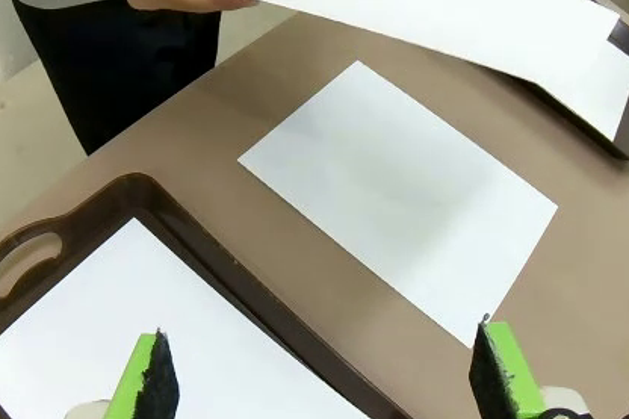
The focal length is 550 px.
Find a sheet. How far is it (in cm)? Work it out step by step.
Location: (402, 189)
Opposite edges: (300, 109), (515, 278)
Span in pixels = sqrt((515 - 300)**2 + (278 - 109)**2) = 273 px
Real span ~ 29.3 cm
Distance = focal length * real span / span in pixels = 550 * 29.3 / 273 = 59.0 cm
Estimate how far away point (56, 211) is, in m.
0.488
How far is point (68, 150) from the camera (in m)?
1.519
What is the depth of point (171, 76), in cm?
77.7
